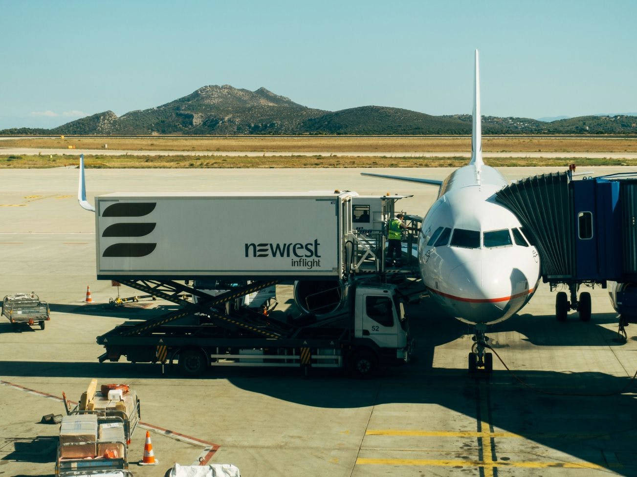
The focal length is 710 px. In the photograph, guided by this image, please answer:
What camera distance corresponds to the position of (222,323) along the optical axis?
21768 mm

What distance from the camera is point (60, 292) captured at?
3320 centimetres

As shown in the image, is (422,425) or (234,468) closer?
(234,468)

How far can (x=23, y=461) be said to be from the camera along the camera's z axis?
1510cm

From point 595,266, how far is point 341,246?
7.29 m

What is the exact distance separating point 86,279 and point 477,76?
72.1ft

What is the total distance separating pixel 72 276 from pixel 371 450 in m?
25.4

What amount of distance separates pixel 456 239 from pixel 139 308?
16025 mm

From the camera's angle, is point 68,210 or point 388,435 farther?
point 68,210

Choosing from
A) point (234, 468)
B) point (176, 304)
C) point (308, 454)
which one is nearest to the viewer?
point (234, 468)

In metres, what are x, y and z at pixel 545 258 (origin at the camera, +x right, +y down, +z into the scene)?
(6.59, 0.58, 20.80)

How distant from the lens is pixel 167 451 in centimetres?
1561

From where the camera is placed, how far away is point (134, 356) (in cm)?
2143

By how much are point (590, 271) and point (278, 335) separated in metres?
9.16

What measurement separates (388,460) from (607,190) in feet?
34.5

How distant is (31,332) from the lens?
26.7m

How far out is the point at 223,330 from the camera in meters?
22.2

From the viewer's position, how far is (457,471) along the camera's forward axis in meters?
14.6

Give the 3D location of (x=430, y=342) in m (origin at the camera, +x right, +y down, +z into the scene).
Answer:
(3.93, 3.64, 25.11)

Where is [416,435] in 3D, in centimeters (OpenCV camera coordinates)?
(226, 455, 1646)

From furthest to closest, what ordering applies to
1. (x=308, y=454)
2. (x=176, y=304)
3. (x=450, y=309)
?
(x=176, y=304), (x=450, y=309), (x=308, y=454)

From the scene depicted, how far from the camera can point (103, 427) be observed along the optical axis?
14.6 meters

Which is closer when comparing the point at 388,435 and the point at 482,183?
the point at 388,435
